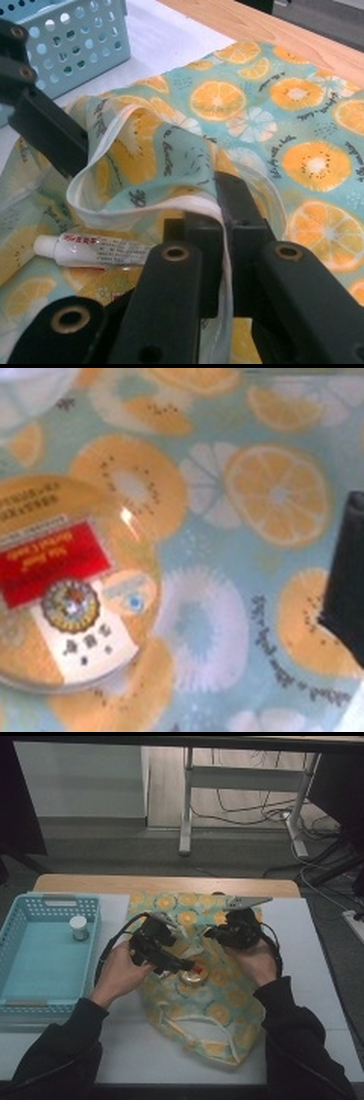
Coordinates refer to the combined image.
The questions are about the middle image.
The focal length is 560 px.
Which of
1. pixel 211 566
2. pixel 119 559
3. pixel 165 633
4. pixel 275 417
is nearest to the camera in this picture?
pixel 119 559

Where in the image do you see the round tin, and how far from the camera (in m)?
[49, 579], 0.167 m

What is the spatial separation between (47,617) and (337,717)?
0.114m

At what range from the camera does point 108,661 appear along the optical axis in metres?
0.164

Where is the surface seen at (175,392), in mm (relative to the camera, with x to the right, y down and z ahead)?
(-4, -69, 252)

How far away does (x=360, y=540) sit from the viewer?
96 mm

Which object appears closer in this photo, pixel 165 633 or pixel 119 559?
pixel 119 559

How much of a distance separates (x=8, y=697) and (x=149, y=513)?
0.296ft

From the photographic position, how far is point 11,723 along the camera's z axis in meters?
0.166

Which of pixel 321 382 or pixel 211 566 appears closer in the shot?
pixel 211 566

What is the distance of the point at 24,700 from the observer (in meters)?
0.170

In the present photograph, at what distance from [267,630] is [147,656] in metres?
0.050

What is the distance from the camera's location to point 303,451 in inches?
10.31

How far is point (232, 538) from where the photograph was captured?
0.230m

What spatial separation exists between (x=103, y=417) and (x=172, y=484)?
0.132ft

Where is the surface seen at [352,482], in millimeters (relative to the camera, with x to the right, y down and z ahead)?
(70, -29, 259)

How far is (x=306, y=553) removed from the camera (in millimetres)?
241

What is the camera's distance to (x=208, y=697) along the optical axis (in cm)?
19.8
